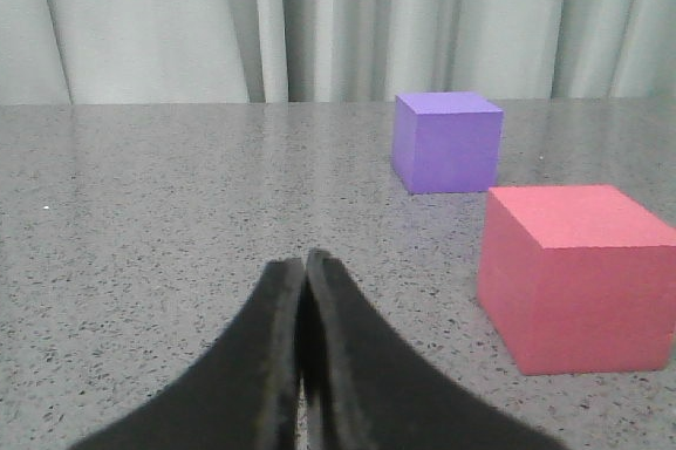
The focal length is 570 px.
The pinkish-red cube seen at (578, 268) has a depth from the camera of 22.0 cm.
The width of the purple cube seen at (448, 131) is 8.1 cm.
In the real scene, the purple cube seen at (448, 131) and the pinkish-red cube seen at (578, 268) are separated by 18.5 cm, point to point.
